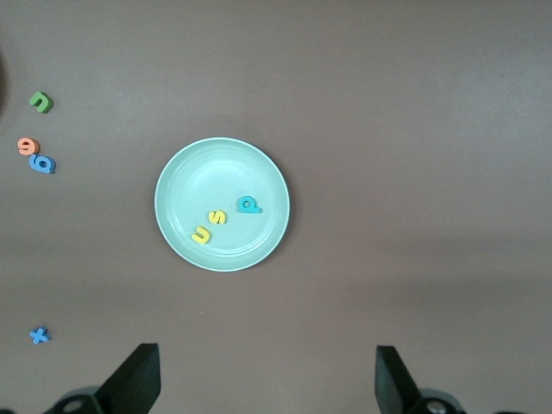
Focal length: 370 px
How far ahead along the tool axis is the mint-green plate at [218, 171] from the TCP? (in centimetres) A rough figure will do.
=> Approximately 40 centimetres.
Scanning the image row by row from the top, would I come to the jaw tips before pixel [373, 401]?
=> Yes.
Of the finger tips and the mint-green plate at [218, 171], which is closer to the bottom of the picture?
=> The finger tips are nearer the bottom of the picture than the mint-green plate at [218, 171].
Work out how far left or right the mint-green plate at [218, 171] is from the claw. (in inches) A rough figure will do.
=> 4 inches left, more or less.
